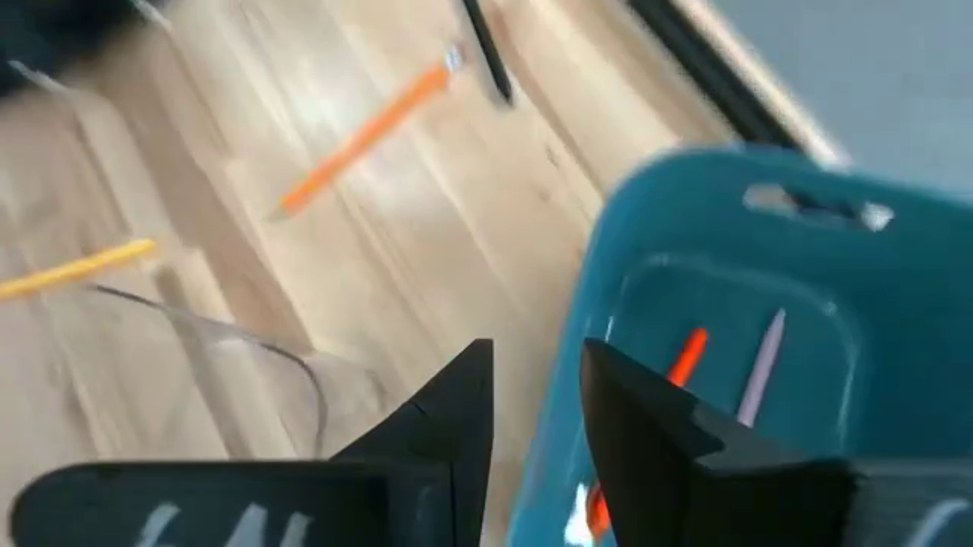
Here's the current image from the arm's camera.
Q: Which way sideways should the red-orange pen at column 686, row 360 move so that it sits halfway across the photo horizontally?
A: Left
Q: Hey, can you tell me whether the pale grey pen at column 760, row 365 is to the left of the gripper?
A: Nope
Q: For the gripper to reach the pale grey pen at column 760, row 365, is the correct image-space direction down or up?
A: Down
